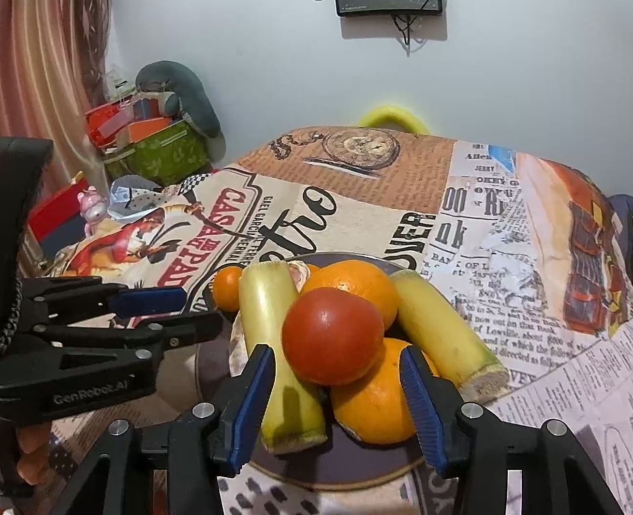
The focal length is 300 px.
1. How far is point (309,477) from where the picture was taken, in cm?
Maybe 13.0 centimetres.
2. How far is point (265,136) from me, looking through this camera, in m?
The camera is 1.384 metres from point (265,136).
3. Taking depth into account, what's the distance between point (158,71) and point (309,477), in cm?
Roughly 170.1 centimetres in a straight line.
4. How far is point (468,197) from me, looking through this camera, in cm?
I'd say 35.9 centimetres.
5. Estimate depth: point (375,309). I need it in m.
It's about 0.137 metres away.
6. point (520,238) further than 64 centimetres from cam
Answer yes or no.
no
